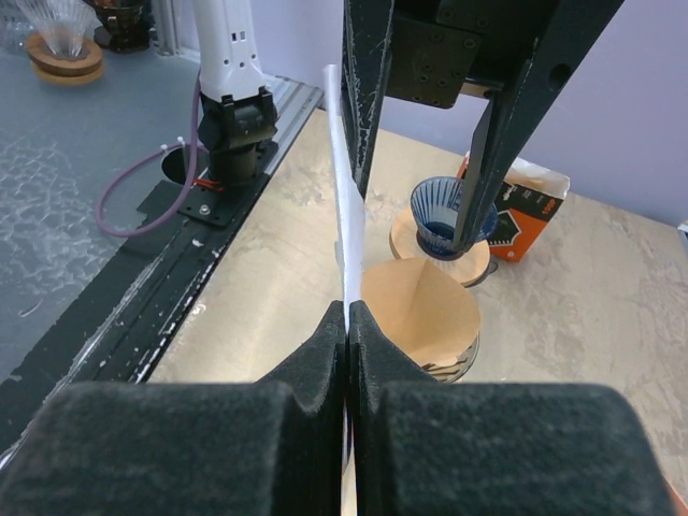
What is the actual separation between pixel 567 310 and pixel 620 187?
0.35 m

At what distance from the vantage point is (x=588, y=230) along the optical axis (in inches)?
28.16

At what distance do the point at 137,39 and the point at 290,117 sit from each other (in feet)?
1.07

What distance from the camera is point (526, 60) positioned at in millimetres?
160

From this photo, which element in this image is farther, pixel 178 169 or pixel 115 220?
pixel 178 169

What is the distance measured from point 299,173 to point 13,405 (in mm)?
453

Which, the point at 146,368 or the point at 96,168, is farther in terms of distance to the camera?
the point at 96,168

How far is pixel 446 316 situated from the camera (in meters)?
0.34

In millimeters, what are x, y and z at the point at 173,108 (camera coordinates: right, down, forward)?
(-294, -258, 694)

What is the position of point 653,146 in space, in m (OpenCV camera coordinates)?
(0.522, -0.202, 0.721)

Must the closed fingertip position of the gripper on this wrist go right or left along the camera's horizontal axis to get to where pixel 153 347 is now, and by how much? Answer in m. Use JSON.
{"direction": "left", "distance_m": 0.210}

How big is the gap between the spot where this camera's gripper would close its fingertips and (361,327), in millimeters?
36

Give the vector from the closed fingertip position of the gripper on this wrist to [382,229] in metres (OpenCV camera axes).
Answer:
(0.047, -0.066, 0.474)

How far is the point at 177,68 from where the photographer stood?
0.77 m

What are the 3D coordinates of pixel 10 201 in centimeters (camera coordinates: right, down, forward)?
(-42.7, -7.8, 52.2)

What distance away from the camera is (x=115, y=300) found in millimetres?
467

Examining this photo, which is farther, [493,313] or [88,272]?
[493,313]

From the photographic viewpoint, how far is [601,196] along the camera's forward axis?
81.2cm

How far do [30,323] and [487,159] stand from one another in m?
0.48

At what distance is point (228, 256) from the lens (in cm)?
54.3

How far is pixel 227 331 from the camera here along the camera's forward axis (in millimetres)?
479

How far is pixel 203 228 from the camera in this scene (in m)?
0.56

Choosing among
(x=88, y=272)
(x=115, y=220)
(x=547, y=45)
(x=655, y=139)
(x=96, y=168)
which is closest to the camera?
(x=547, y=45)

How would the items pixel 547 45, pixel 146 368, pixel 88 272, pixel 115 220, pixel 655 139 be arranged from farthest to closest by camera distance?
pixel 655 139 > pixel 115 220 > pixel 88 272 > pixel 146 368 > pixel 547 45

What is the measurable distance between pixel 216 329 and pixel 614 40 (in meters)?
0.70

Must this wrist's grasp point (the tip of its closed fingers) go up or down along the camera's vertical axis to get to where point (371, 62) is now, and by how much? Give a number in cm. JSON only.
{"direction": "up", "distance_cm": 9.4}

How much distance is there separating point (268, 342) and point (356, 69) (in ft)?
1.21
